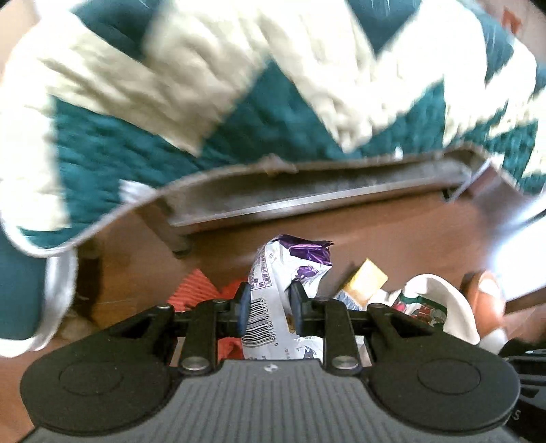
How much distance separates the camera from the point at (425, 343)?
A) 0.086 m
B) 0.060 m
B)

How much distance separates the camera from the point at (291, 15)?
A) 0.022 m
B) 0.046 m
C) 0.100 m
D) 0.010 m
C)

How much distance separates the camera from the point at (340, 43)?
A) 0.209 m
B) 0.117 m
B)

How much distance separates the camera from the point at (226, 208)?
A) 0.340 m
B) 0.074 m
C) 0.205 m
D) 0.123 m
A)

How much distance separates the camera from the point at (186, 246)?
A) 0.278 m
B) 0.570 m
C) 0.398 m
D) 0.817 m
C)

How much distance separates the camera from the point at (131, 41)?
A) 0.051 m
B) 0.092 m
B)

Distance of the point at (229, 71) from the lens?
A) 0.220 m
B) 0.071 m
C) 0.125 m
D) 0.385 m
C)

